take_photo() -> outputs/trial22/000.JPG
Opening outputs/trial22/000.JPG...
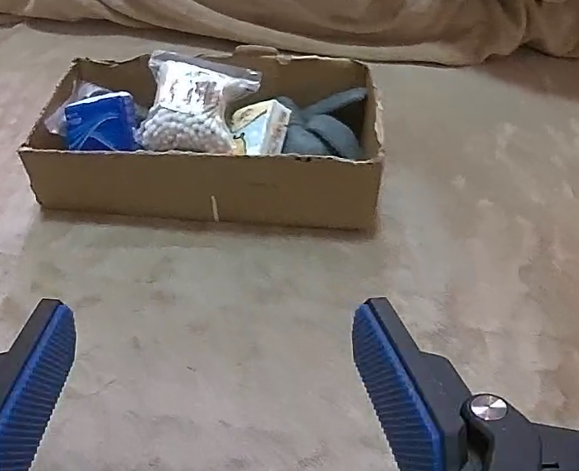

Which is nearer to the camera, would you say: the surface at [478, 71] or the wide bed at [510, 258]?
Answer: The wide bed at [510, 258]
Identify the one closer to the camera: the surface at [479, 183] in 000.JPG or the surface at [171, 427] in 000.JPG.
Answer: The surface at [171, 427] in 000.JPG
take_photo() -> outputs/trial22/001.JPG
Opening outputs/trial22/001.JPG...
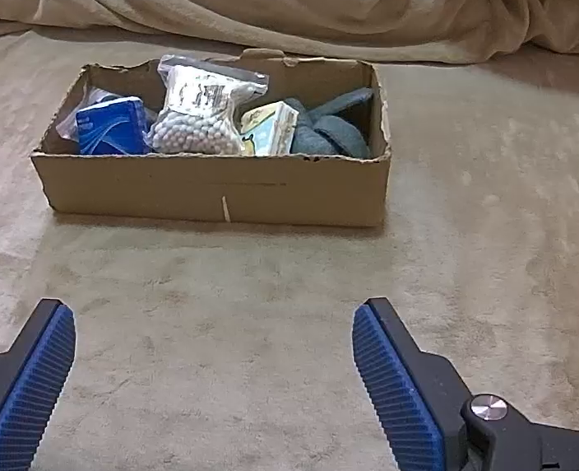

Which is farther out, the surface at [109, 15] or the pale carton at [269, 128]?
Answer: The surface at [109, 15]
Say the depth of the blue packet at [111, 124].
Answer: 34.5 cm
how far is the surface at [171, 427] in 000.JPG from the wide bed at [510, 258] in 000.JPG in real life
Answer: 25.8 cm
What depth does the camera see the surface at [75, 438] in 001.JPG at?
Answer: 28.1 cm
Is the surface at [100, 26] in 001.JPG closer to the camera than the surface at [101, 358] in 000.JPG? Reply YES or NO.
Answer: NO
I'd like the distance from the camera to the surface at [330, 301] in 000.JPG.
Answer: 33.1 cm
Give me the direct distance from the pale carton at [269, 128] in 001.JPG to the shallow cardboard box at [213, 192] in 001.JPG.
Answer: 5.9 cm
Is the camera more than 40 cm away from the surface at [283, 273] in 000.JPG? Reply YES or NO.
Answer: NO
